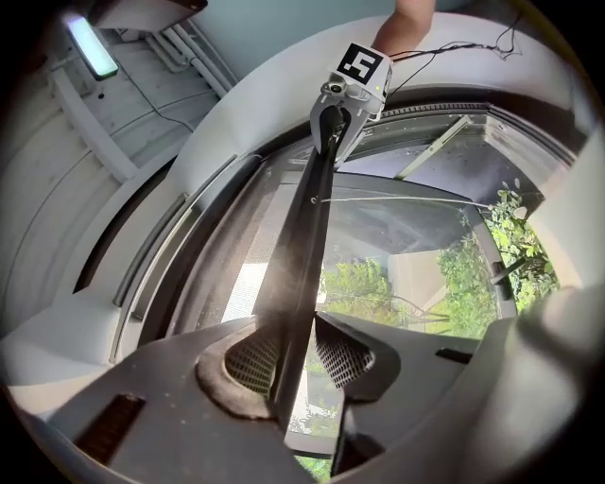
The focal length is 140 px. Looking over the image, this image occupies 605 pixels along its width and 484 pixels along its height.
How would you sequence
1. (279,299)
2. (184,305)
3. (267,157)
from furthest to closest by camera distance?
(267,157), (184,305), (279,299)

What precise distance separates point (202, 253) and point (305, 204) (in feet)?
0.736

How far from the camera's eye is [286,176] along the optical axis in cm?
47.9

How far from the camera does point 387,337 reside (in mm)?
58

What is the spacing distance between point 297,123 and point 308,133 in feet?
0.204

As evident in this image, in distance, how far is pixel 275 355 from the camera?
3.64 inches

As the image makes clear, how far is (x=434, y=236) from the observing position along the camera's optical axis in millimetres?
350

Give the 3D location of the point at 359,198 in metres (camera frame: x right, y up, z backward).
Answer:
(0.199, 0.152, -0.451)

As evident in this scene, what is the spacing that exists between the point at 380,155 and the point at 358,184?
0.122 m

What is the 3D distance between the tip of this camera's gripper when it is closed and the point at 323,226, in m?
0.081

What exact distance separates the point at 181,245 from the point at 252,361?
0.286 metres

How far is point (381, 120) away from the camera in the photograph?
0.895ft

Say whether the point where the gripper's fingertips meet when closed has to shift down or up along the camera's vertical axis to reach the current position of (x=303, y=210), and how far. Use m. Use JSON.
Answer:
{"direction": "up", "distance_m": 0.089}

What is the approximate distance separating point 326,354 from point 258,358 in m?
0.050

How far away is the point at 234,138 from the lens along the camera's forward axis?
44.1 centimetres

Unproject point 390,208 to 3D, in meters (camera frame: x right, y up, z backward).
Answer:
(0.297, 0.114, -0.419)

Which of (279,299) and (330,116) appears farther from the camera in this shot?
(330,116)

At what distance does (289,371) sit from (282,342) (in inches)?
0.98

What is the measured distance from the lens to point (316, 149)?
228 millimetres

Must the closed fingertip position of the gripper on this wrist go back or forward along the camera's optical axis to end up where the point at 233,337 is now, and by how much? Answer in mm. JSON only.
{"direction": "back", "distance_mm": 48}

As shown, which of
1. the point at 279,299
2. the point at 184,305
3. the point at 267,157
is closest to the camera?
the point at 279,299

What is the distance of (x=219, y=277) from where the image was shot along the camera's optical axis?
0.261m

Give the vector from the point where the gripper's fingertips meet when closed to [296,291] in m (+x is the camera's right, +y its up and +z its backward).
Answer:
(-0.012, 0.013, -0.005)

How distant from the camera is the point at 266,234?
363 millimetres

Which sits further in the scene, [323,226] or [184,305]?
[184,305]

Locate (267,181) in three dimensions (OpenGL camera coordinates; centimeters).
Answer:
(-10.8, 19.5, -42.8)

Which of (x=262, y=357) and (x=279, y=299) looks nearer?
(x=262, y=357)
